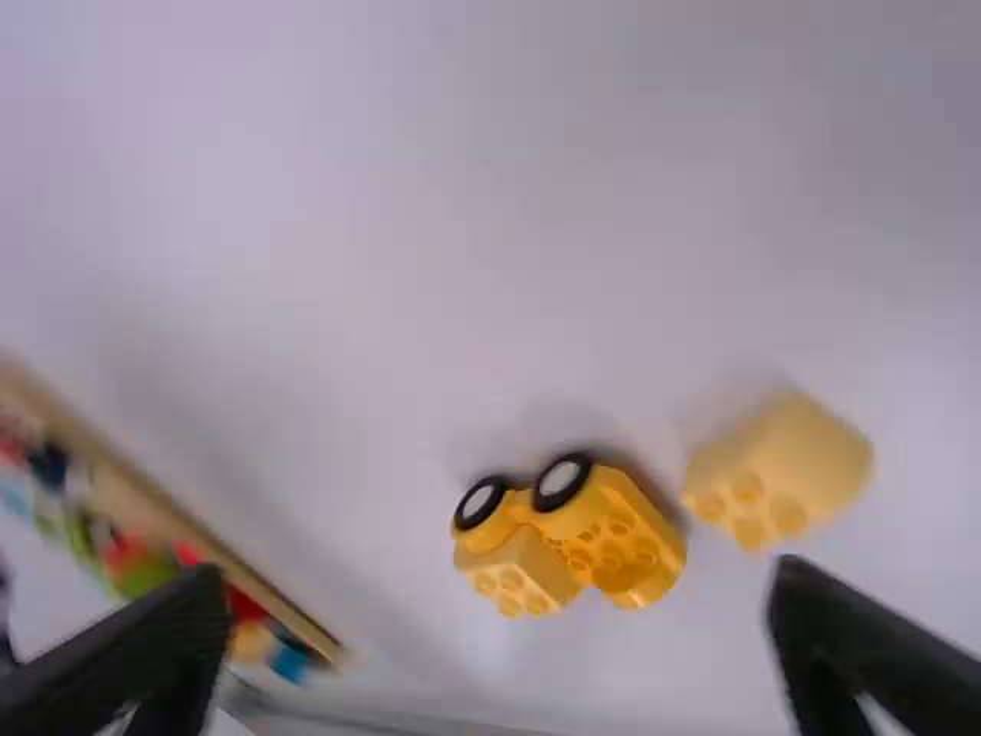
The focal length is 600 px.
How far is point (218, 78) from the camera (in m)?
0.201
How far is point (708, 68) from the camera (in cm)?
13.9
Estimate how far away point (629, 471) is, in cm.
23.2
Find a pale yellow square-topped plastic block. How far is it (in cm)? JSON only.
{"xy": [774, 479], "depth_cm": 18.0}
